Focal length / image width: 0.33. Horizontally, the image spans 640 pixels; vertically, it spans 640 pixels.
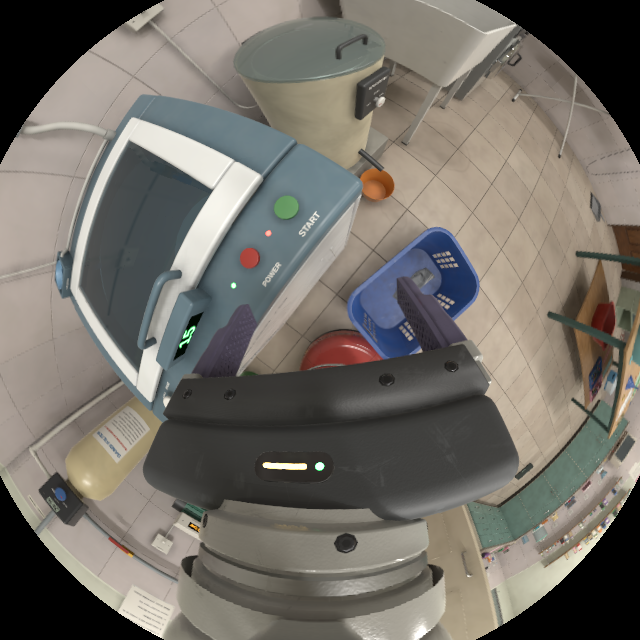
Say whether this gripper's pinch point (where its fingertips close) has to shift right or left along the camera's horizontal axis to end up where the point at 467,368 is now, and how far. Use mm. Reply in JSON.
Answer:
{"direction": "right", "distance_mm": 42}

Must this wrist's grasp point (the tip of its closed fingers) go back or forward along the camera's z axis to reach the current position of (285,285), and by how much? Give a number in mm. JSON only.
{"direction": "forward", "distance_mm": 100}

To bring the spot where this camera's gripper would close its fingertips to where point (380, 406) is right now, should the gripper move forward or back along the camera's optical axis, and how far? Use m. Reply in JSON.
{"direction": "back", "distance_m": 0.101}

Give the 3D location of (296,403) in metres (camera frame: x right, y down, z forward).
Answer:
(-0.007, 0.024, 0.058)

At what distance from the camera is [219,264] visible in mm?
236

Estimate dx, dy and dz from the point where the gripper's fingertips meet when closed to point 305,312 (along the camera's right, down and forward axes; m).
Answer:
(-0.080, -0.028, 1.003)

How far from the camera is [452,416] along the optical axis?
0.042m

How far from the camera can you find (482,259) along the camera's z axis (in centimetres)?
96.9

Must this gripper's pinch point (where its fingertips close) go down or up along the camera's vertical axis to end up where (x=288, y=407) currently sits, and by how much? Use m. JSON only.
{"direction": "down", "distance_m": 0.038}

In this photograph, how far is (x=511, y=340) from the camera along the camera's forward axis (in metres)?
1.065

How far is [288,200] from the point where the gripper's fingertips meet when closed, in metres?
0.132

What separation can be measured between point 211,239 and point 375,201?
96.8 centimetres

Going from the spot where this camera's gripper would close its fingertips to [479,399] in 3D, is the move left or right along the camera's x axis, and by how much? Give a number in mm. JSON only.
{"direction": "right", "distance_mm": 40}

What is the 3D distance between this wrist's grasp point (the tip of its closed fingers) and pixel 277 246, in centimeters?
11.2

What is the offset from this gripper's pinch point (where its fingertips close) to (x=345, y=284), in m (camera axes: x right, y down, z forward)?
(0.131, -0.171, 0.945)

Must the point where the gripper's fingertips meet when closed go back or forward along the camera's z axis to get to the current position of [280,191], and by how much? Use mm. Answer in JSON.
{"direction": "forward", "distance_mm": 56}

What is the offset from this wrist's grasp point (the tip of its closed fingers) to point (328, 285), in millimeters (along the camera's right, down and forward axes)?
(43, -167, 953)

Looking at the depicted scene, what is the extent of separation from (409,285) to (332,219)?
0.437 ft

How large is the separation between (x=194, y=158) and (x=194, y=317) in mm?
208

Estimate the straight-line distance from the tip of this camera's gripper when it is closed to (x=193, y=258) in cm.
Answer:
17.9
